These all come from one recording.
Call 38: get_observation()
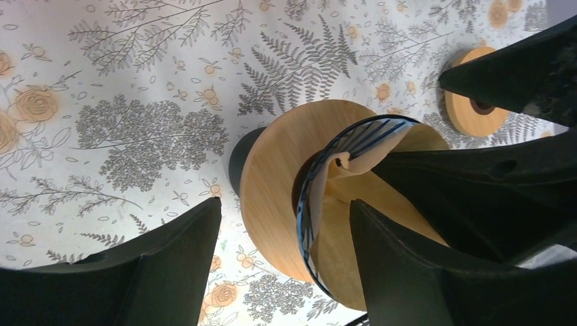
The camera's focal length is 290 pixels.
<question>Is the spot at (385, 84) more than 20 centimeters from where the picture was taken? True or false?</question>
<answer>True</answer>
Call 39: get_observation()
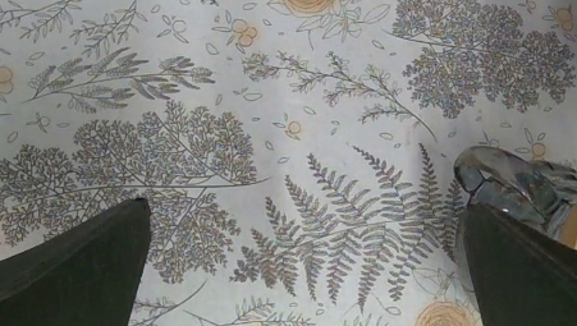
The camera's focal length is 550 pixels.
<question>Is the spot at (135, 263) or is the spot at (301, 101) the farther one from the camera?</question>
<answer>The spot at (301, 101)</answer>
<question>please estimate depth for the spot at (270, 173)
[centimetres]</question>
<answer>33.9 centimeters</answer>
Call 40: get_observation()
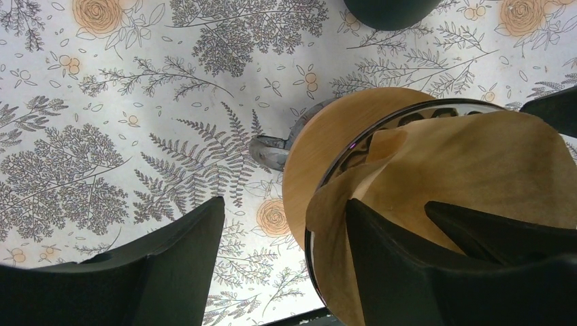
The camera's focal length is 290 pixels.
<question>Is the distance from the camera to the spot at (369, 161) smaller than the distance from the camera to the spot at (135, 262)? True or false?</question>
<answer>False</answer>
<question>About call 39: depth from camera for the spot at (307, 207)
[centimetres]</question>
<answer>34.0 centimeters</answer>
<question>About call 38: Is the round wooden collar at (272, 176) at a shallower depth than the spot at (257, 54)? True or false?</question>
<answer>True</answer>
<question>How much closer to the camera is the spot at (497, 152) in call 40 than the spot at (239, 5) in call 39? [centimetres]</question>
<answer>22.2 centimeters</answer>
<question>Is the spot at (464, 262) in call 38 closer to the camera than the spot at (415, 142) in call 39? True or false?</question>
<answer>True</answer>
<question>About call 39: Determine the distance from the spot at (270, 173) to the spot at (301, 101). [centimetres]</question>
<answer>4.9 centimeters</answer>
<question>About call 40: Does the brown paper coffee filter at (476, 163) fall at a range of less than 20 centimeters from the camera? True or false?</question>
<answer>True</answer>
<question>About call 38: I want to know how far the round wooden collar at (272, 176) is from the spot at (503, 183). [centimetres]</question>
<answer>11.1 centimeters</answer>
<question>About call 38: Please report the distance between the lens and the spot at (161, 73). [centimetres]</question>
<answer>27.3 centimeters</answer>
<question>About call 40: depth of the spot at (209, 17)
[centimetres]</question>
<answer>24.5 centimeters</answer>
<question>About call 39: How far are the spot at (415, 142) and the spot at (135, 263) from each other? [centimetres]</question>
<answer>24.2 centimeters</answer>
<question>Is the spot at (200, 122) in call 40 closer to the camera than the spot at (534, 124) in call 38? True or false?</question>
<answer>True</answer>
